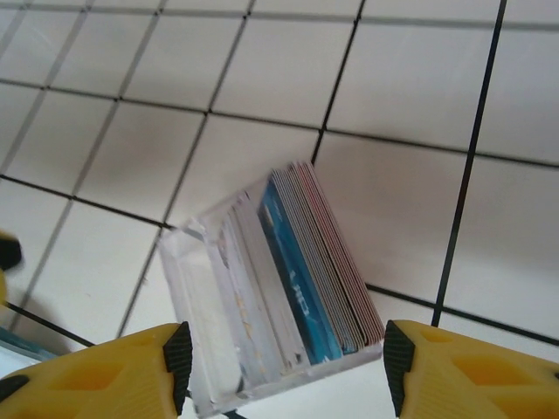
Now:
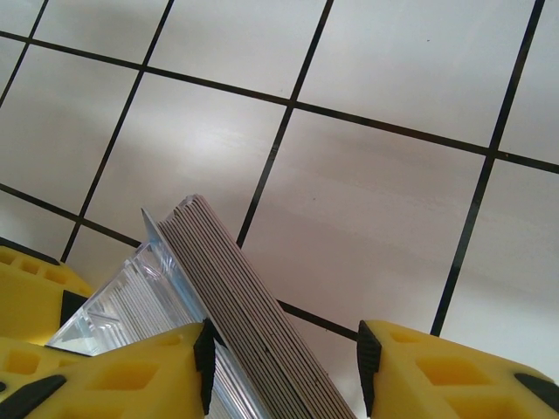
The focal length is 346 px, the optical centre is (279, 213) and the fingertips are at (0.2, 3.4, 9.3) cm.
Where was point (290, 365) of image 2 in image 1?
[343, 272]
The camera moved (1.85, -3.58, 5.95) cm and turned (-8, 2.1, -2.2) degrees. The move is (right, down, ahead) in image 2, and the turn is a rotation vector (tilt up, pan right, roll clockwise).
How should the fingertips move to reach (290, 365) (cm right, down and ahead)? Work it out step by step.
Same point in image 1: (343, 272)
Lens distortion: small
With the camera's turn undone = (343, 272) rotated by (8, -2.1, 2.2) degrees = (328, 225)
Shift in y = 225 - 365 = -140 px
Pixels from centre = 225 - 213 = 12 px
Depth = (focal length * move down - pixels from centre * move ahead) / shift = (346 * (-3.58) - 12 * 5.95) / (-140) = (-1238.68 - 71.4) / (-140) = -1310.08 / (-140) = 9.4 cm
Right of the camera = (x - centre x) * depth / focal length = (290 - 279) * 9.4 / 346 = 0.3 cm
Down from the camera = (y - centre y) * depth / focal length = (365 - 213) * 9.4 / 346 = 4.1 cm
Offset = (right, down, depth) - fingertips = (0.3, 4.1, 9.4) - (0.2, 3.4, 9.3) = (0.1, 0.7, 0.1) cm
Between the fingers? yes
